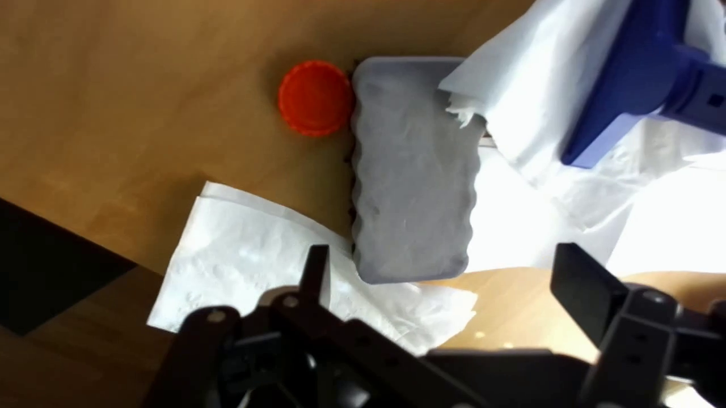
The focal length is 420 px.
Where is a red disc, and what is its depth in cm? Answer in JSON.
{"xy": [316, 98], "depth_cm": 17.6}
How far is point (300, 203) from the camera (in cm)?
20.6
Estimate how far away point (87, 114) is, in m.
0.169
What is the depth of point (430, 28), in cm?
17.4
